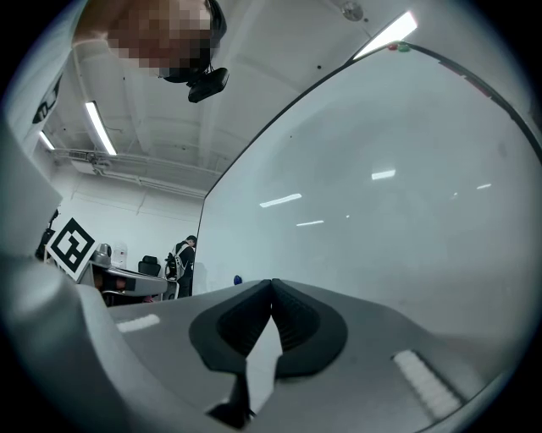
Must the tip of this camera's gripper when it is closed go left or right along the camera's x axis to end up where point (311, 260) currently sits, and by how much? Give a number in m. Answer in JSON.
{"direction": "right", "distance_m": 0.062}

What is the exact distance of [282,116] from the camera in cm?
32.3

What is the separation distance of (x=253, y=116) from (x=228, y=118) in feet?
1.630

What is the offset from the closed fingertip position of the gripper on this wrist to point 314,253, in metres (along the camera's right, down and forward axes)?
(0.066, -0.001, 0.060)

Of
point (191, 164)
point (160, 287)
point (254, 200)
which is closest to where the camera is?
point (160, 287)

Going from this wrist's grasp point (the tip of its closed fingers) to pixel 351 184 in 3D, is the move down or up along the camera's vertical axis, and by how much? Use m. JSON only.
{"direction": "up", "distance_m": 0.092}

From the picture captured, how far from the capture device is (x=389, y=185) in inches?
4.42

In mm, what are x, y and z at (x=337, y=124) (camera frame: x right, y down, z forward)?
(113, -155, 179)

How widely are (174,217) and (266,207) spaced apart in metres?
3.158

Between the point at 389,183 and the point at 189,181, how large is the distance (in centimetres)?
346.5

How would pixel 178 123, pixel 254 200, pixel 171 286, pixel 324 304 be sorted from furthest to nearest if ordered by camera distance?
1. pixel 178 123
2. pixel 171 286
3. pixel 254 200
4. pixel 324 304

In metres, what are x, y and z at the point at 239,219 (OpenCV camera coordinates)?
(-0.093, 0.012, 0.359)

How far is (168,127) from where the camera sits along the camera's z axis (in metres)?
1.952

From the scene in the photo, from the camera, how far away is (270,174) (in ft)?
0.962

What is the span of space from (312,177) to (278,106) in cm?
254.4

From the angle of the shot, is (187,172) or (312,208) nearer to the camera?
(312,208)

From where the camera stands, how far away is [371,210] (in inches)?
4.89

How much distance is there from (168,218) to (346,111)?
3.373m

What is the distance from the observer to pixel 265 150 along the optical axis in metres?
0.343

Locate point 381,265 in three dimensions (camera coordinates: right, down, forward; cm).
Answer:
(11.3, 5.2, 10.3)

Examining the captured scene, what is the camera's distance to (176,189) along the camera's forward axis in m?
2.552

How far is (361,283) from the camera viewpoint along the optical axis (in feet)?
0.370

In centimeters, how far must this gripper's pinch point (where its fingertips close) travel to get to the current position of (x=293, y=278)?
9.5

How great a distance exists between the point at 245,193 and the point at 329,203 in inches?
10.32

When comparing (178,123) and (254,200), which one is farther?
(178,123)

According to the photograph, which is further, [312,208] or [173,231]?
[173,231]

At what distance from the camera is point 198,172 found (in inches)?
103.96
